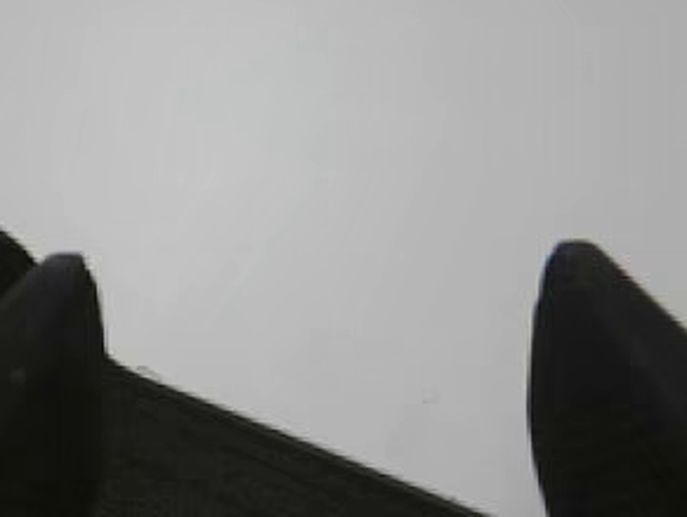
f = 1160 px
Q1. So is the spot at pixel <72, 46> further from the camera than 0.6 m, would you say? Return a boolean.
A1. False

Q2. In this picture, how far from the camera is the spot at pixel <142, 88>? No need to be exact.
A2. Depth: 0.35 m.

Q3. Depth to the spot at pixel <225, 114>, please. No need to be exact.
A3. 0.34 m.

